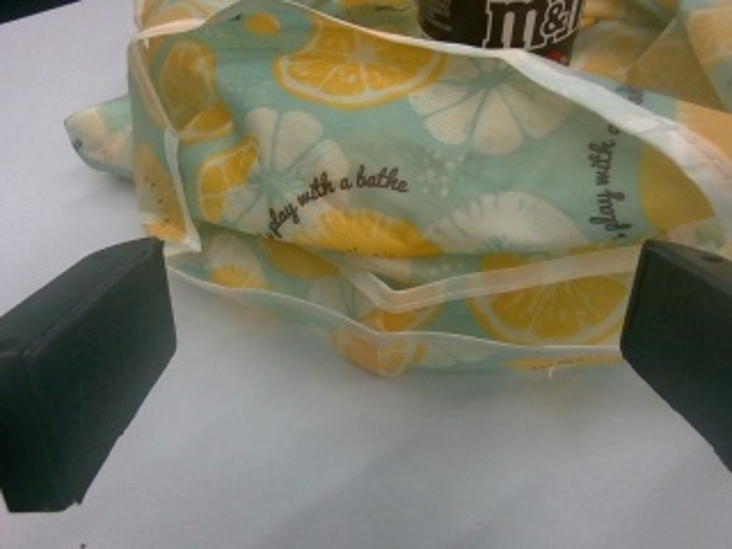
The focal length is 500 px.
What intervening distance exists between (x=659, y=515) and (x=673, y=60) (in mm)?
171

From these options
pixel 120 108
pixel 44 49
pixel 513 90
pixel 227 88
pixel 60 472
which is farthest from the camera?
pixel 44 49

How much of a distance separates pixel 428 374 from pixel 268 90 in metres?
0.091

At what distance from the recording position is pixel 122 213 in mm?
198

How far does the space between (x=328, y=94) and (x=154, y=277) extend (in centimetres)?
7.4

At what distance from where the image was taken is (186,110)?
6.06 inches

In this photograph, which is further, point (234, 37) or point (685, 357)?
point (234, 37)

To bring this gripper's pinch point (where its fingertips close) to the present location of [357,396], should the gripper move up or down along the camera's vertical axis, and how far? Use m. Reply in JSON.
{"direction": "down", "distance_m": 0.032}

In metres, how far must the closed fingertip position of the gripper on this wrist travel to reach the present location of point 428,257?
0.019

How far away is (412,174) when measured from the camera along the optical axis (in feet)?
0.404

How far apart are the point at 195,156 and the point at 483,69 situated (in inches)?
3.40

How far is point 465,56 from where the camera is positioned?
12.3cm

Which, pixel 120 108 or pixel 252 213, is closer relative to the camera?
pixel 252 213

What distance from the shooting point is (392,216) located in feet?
0.409

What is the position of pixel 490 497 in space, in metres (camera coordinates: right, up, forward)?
(0.030, -0.054, 0.120)

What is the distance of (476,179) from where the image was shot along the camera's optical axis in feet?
0.397

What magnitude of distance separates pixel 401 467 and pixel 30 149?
8.87 inches

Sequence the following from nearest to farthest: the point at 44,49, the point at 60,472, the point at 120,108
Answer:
the point at 60,472, the point at 120,108, the point at 44,49

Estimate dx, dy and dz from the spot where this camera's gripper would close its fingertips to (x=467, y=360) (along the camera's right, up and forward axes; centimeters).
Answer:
(1.7, -2.0, 1.7)

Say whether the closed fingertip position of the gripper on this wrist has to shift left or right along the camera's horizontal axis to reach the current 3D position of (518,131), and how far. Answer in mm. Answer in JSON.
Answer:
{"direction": "right", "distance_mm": 27}

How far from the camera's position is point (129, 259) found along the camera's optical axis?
0.082m

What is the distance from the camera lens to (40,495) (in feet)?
0.206

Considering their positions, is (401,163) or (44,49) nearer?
(401,163)

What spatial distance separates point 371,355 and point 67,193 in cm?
16.0

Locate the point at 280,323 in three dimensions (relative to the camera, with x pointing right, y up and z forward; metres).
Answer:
(-0.027, -0.016, 0.158)

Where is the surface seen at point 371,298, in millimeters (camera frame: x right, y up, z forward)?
(2, -6, 132)

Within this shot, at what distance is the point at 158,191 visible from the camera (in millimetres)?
165
